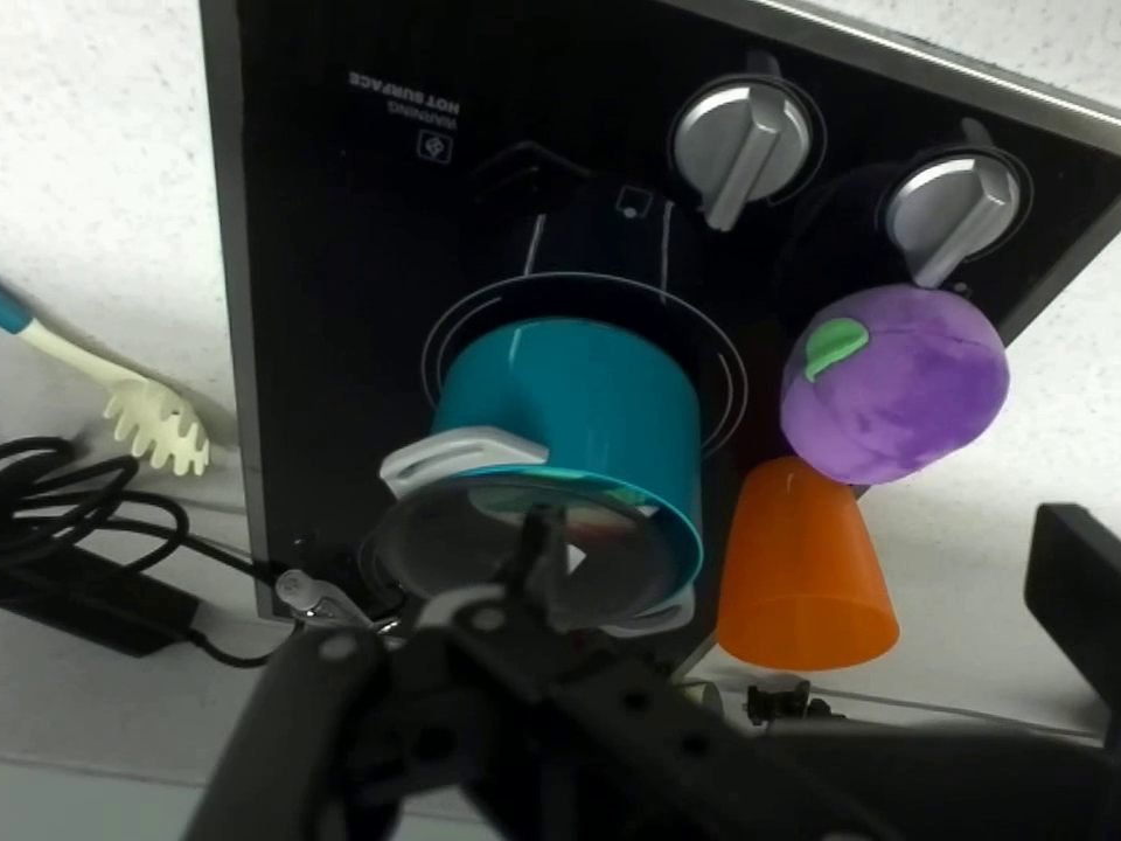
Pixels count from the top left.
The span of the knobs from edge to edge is 4.4 centimetres.
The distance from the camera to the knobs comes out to 26.0 centimetres.
